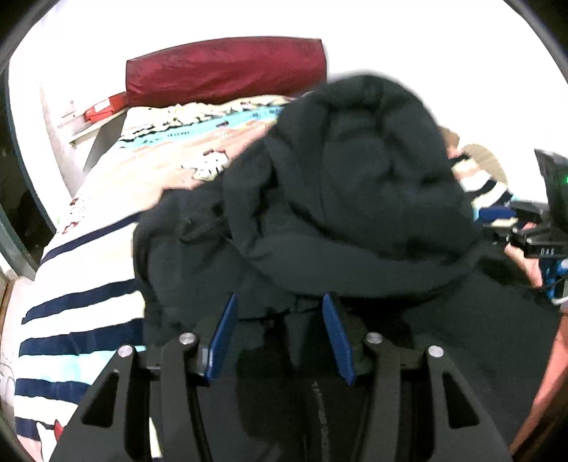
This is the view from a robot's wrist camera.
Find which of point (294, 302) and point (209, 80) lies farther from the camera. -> point (209, 80)
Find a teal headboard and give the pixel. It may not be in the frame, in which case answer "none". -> none
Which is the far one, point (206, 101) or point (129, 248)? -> point (206, 101)
